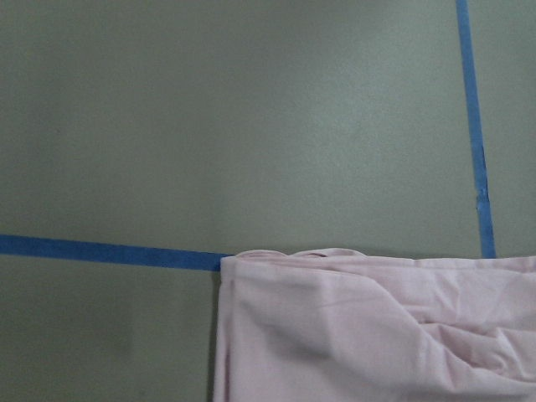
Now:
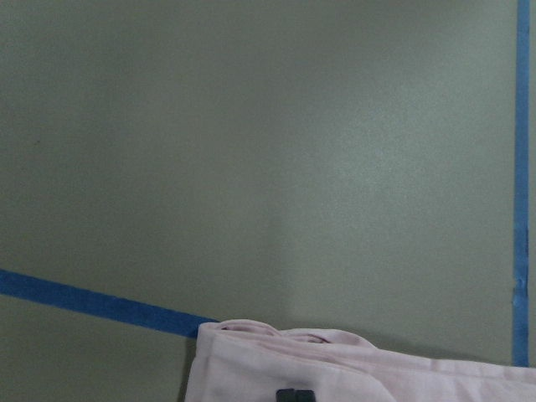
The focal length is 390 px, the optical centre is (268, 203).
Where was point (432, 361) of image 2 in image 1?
[415, 260]
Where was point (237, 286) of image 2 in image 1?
[246, 226]
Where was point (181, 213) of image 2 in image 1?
[189, 173]
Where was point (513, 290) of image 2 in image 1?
[477, 198]
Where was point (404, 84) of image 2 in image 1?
[362, 37]
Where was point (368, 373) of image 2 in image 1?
[364, 278]
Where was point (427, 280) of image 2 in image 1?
[403, 200]
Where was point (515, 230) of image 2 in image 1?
[472, 149]
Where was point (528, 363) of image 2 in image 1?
[495, 255]
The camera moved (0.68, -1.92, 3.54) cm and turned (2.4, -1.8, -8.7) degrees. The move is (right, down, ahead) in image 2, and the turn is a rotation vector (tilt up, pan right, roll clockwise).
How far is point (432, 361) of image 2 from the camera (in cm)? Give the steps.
In image 1: (415, 260)
Lens distortion: small
With the camera's turn undone = (415, 260) rotated by (-2.4, 1.8, 8.7) degrees = (419, 301)
Disparity in y = 301 - 361 = -60 px
Pixels from centre = 301 - 203 = 98 px
Depth = (focal length · move down - pixels from centre · move ahead) / disparity = (390 · (-1.92) - 98 · 3.54) / (-60) = (-748.8 - 346.92) / (-60) = -1095.72 / (-60) = 18.3 cm
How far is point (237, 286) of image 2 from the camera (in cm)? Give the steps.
In image 1: (246, 226)
Lens distortion: small
With the camera's turn undone = (246, 226) rotated by (-2.4, 1.8, 8.7) degrees = (254, 240)
Disparity in y = 240 - 286 = -46 px
Pixels from centre = 240 - 203 = 37 px
Depth = (focal length · move down - pixels from centre · move ahead) / disparity = (390 · (-1.92) - 37 · 3.54) / (-46) = (-748.8 - 130.98) / (-46) = -879.78 / (-46) = 19.1 cm
